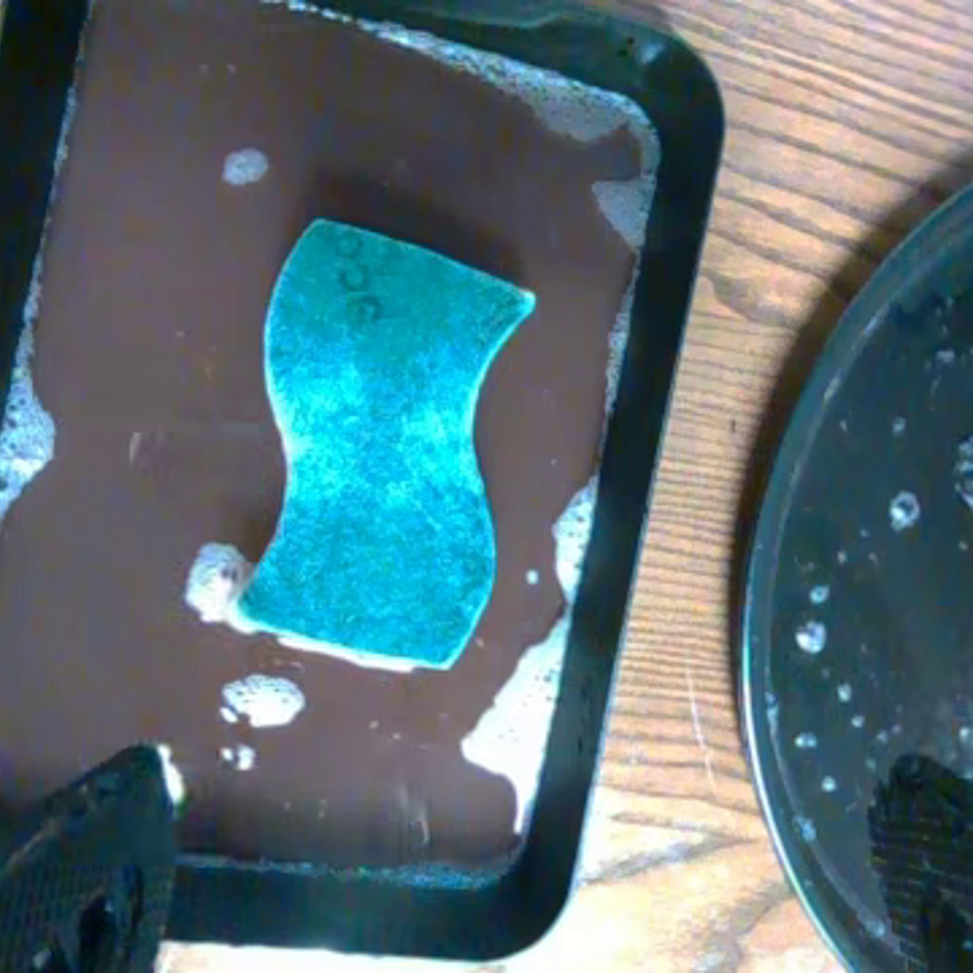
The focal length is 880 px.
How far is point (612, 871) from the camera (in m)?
0.303
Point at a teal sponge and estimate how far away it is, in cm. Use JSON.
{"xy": [377, 441], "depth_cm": 24.8}
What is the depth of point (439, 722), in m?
0.281
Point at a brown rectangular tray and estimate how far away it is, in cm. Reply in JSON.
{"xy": [117, 541], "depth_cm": 25.6}
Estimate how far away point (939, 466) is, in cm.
31.4
